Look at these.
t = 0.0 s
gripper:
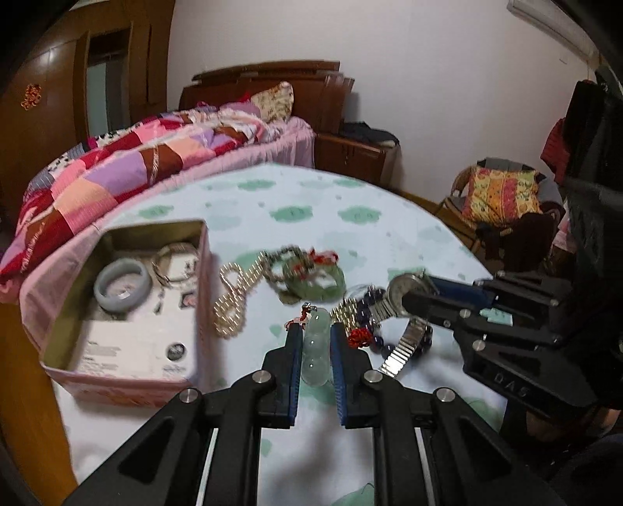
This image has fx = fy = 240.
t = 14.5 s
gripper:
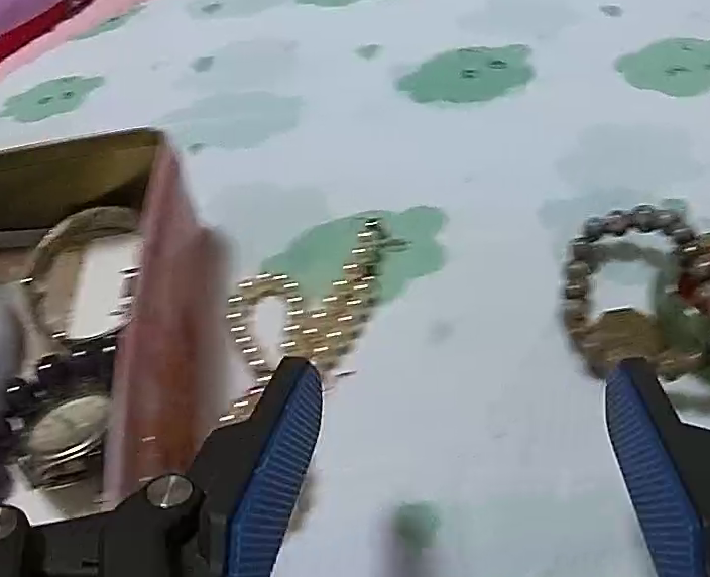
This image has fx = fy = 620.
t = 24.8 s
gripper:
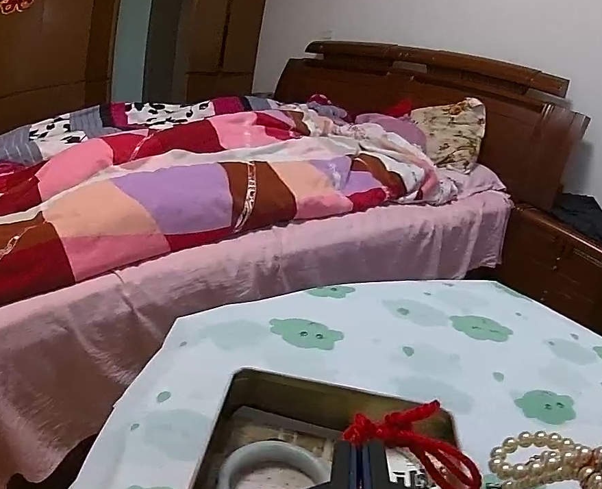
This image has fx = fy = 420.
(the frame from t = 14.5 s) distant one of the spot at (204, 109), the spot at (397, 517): The spot at (204, 109)
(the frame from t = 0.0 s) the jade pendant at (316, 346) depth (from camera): 11.7 centimetres
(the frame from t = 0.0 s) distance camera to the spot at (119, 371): 13.9 centimetres
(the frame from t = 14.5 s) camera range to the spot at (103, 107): 30.1 centimetres
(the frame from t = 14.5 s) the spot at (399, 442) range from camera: 17.1 centimetres
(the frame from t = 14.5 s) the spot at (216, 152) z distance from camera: 26.7 centimetres
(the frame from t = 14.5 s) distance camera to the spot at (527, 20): 29.5 centimetres
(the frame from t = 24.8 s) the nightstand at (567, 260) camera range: 140.5 centimetres
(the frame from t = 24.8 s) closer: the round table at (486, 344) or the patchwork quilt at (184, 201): The round table
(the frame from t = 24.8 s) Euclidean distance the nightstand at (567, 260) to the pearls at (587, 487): 160.2 centimetres
